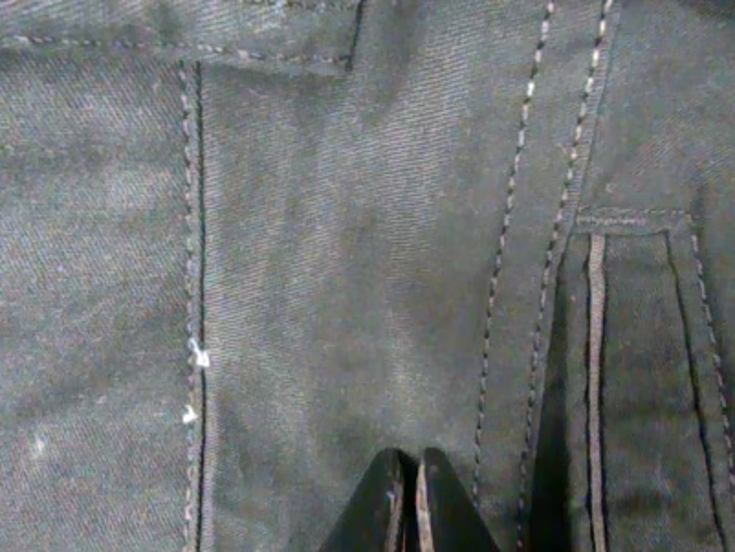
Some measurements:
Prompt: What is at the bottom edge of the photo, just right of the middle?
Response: It is a pair of dark gripper fingertips pointing upward.

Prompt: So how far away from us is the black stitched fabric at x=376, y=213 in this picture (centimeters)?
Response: 10.1

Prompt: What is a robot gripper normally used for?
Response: It is used for grasping, holding and moving objects.

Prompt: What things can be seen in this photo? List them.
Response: Dark stitched fabric, gripper tips, white specks

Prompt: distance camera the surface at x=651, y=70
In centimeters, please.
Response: 9.7

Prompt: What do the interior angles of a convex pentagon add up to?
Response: They add up to 540 degrees.

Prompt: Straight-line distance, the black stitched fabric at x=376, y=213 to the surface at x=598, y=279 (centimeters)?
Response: 4.1

